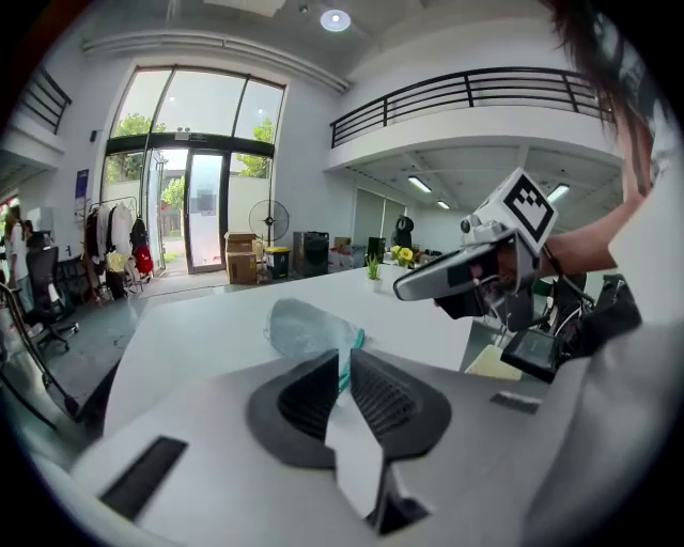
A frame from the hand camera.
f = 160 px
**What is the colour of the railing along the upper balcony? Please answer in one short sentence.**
The railing along the upper balcony is black.

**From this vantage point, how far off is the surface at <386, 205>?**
512 cm

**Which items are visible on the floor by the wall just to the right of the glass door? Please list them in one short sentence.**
Cardboard boxes, a standing fan and a dark bin with a yellow lid are visible there.

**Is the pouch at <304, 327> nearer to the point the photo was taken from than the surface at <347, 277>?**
yes

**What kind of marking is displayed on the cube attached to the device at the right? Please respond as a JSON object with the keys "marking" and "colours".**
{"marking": "square fiducial marker pattern", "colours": ["black", "white"]}

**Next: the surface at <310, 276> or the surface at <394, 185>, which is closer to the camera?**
the surface at <310, 276>

